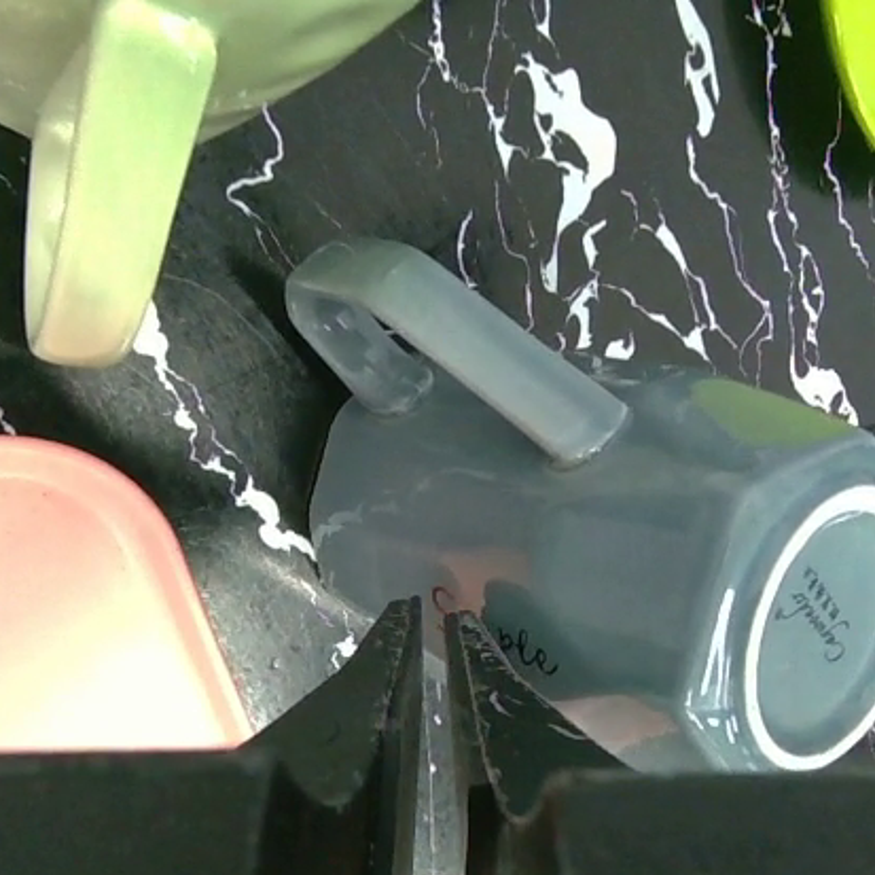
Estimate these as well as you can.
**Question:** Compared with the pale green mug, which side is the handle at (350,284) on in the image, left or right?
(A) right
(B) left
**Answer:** A

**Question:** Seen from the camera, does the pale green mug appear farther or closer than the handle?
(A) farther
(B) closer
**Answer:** B

